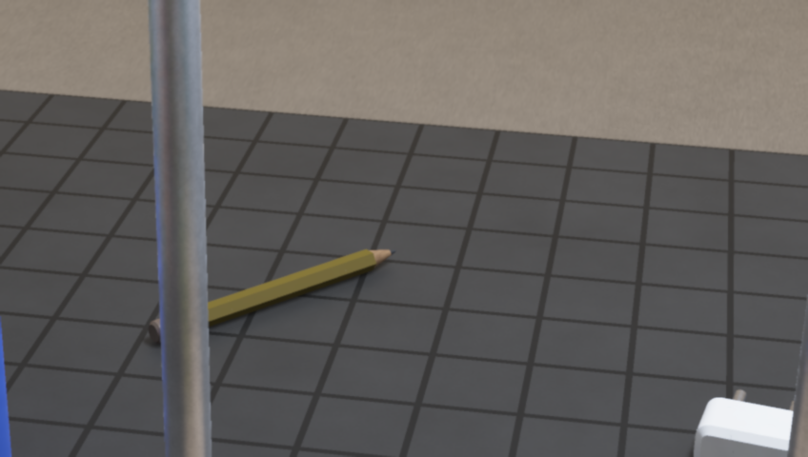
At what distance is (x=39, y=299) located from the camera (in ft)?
2.362

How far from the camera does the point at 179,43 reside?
0.486 metres

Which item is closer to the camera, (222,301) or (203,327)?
(203,327)

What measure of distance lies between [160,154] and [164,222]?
0.019 metres

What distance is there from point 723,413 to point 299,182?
0.851 ft

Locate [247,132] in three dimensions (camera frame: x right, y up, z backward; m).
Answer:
(-0.071, 0.043, -0.868)

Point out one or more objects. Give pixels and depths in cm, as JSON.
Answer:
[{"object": "plug", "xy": [742, 429], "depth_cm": 61.5}]

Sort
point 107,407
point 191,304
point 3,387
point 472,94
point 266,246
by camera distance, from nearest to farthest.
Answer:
point 191,304, point 3,387, point 107,407, point 266,246, point 472,94

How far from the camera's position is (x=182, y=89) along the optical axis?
1.612 ft

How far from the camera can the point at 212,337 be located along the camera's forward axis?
0.697 meters

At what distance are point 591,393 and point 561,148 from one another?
0.215 m

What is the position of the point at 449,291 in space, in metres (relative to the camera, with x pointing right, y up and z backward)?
(0.017, -0.024, -0.733)

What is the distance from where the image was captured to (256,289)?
0.713m

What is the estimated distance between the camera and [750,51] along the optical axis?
2.752 metres

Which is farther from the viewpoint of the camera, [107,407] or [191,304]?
[107,407]

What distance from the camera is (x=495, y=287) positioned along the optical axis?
29.02 inches

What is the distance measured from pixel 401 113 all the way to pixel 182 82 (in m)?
2.028

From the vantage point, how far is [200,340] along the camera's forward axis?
0.525m
